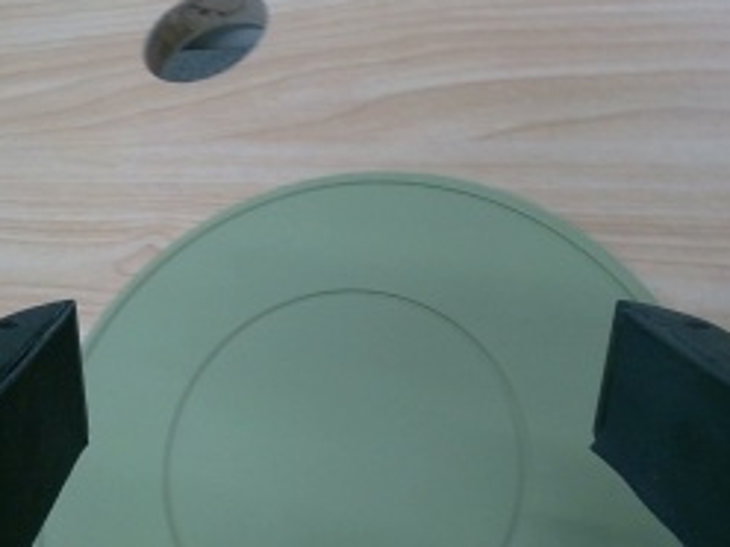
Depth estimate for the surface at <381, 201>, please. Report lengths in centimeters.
17.9 cm.
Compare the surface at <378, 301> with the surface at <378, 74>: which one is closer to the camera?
The surface at <378, 301>.
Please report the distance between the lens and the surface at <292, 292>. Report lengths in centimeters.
17.0 cm.
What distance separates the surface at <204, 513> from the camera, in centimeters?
14.4 cm.
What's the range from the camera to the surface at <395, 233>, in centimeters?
17.3 cm.
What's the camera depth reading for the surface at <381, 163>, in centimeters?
19.2 cm.
